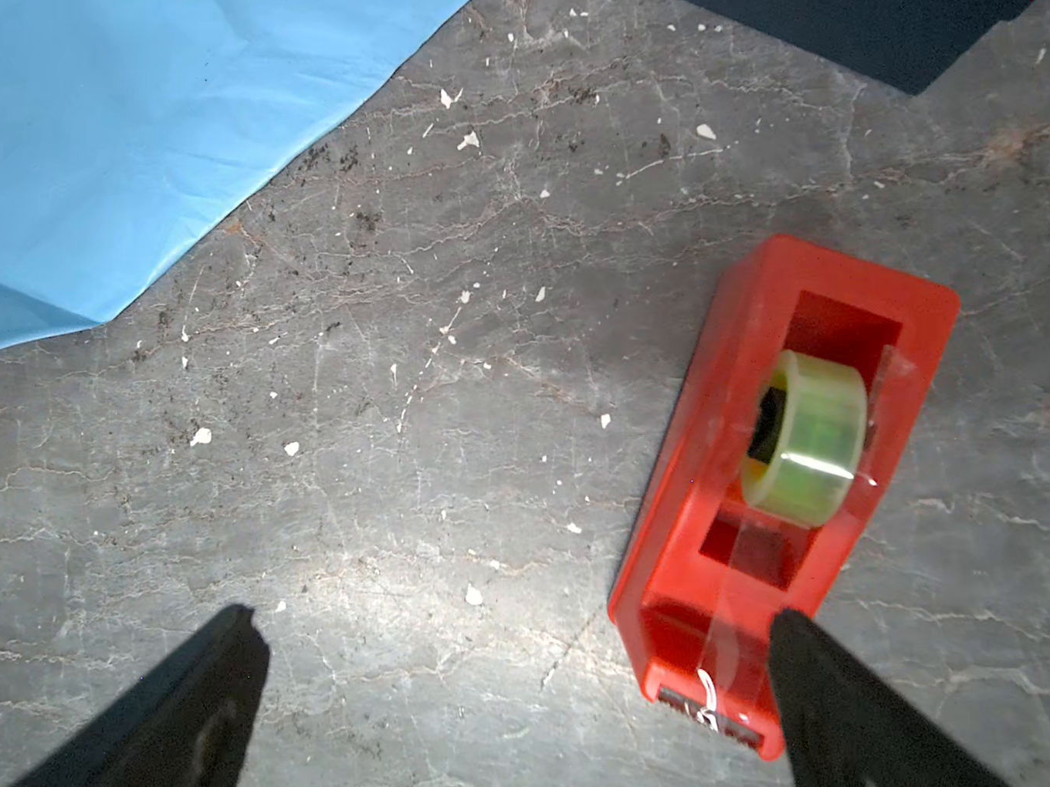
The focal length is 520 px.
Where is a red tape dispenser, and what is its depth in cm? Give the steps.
Pixel: (784, 498)
Opposite edges: (675, 707), (855, 258)
Size in the image = sqrt((855 - 675)^2 + (707 - 258)^2) = 484 px
Physical size ≈ 14.2 cm
Depth = focal length * physical size / size in the image = 520 * 14.2 / 484 = 15.3 cm
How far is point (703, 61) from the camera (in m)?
0.24
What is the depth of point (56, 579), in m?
0.28
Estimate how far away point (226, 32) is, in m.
0.28
